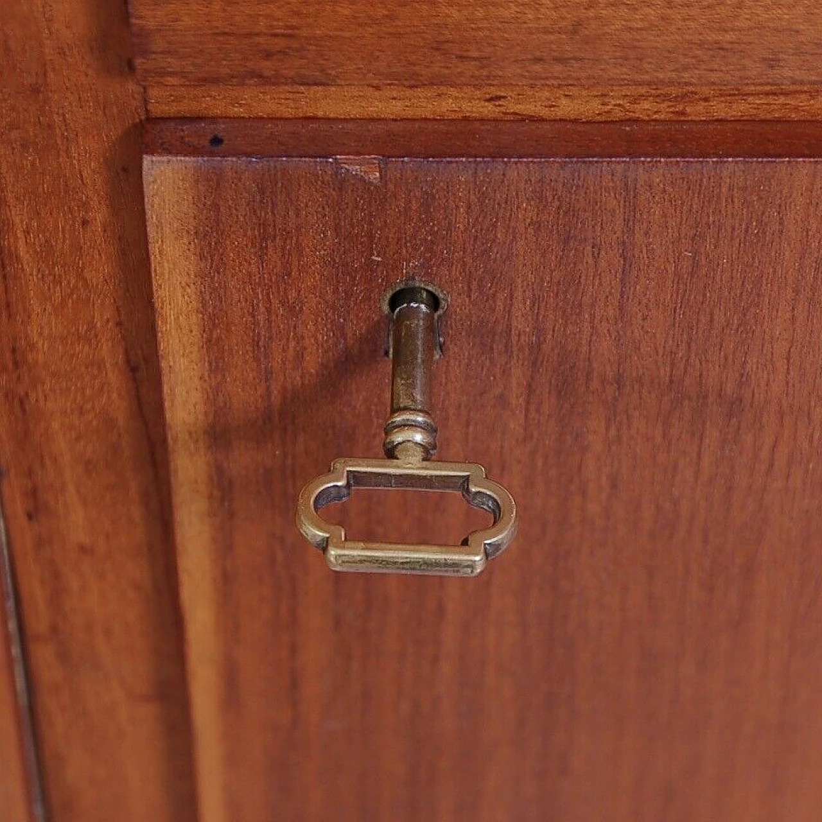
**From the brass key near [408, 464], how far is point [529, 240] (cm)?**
3.7 cm.

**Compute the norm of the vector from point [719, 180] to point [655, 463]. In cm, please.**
4.8 cm.

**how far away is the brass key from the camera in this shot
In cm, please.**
22.9 cm.

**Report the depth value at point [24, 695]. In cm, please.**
29.4 cm.

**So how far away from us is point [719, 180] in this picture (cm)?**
23.3 cm.

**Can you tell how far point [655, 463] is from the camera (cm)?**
26.0 cm.

